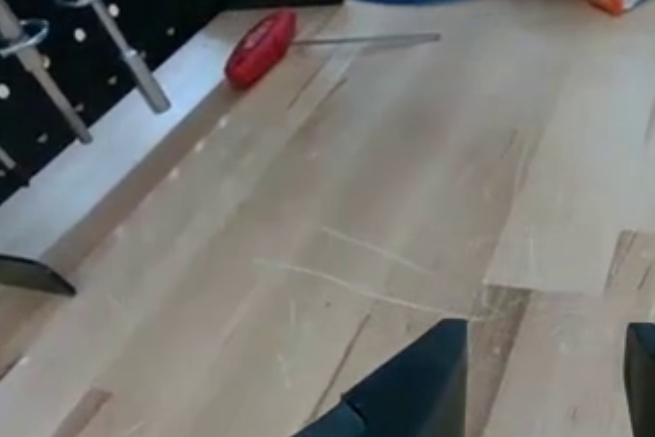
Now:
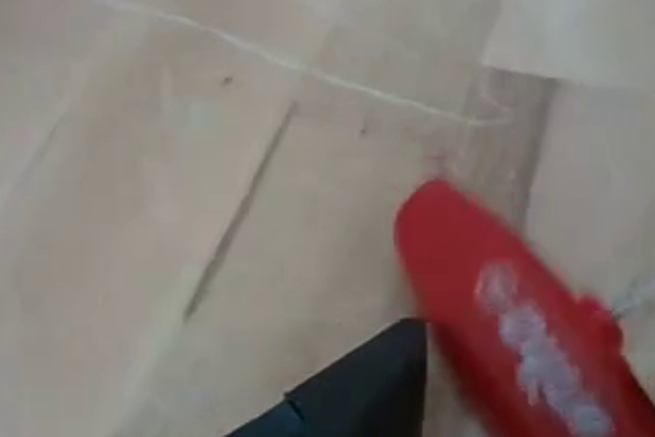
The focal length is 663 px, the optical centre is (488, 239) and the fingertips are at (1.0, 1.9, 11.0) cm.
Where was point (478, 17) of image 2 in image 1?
[482, 254]
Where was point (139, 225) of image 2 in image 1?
[270, 395]
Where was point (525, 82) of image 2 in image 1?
[509, 293]
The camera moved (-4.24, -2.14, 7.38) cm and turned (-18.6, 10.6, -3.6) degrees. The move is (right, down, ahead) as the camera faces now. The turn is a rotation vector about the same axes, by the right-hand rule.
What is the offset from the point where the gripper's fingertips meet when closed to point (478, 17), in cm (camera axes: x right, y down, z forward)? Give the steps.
Match in image 1: (482, 254)
Lens distortion: small
Corrected for the turn = (482, 254) rotated by (18.6, -10.6, 3.6) degrees = (360, 25)
Shift in x = 360 − 478 = -118 px
Pixels from centre = 360 − 488 = -128 px
Depth = (focal length × move right − pixels from centre × move ahead) ÷ shift = (663 × (-4.24) − (-128) × 7.38) ÷ (-118) = (-2811.12 − (-944.64)) ÷ (-118) = -1866.48 ÷ (-118) = 15.8 cm
Right of the camera = (x − centre x) × depth ÷ focal length = (478 − 488) × 15.8 ÷ 663 = -0.2 cm
Down from the camera = (y − centre y) × depth ÷ focal length = (17 − 239) × 15.8 ÷ 663 = -5.3 cm
From the fingertips = (right, down, depth) − fingertips = (-0.2, -5.3, 15.8) − (1.0, 1.9, 11.0) = (-1.2, -7.2, 4.8) cm
Between the fingers? no
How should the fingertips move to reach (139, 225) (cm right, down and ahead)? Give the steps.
Match in image 1: (270, 395)
Lens distortion: small
Corrected for the turn = (270, 395) rotated by (18.6, -10.6, 3.6) degrees = (126, 161)
Shift in y = 161 − 225 = -64 px
Pixels from centre = 161 − 239 = -78 px
Depth = (focal length × move down − pixels from centre × move ahead) ÷ shift = (663 × (-2.14) − (-78) × 7.38) ÷ (-64) = (-1418.82 − (-575.64)) ÷ (-64) = -843.18 ÷ (-64) = 13.2 cm
Right of the camera = (x − centre x) × depth ÷ focal length = (139 − 488) × 13.2 ÷ 663 = -6.9 cm
Down from the camera = (y − centre y) × depth ÷ focal length = (225 − 239) × 13.2 ÷ 663 = -0.3 cm
From the fingertips = (right, down, depth) − fingertips = (-6.9, -0.3, 13.2) − (1.0, 1.9, 11.0) = (-7.9, -2.2, 2.2) cm
Between the fingers? no
